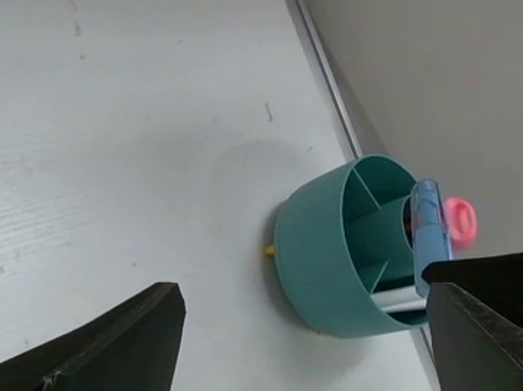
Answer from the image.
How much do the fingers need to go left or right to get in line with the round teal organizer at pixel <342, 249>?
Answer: 19 millimetres right
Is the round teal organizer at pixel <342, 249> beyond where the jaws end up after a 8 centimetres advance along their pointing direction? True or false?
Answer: True
